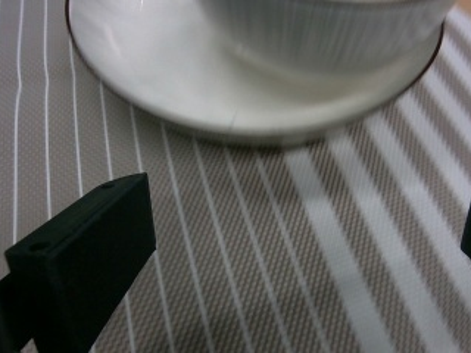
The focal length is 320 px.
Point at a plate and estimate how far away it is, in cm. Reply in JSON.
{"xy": [189, 96], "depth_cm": 15.6}
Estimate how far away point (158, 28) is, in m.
0.17
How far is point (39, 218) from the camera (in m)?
0.13
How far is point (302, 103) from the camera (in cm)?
15.8
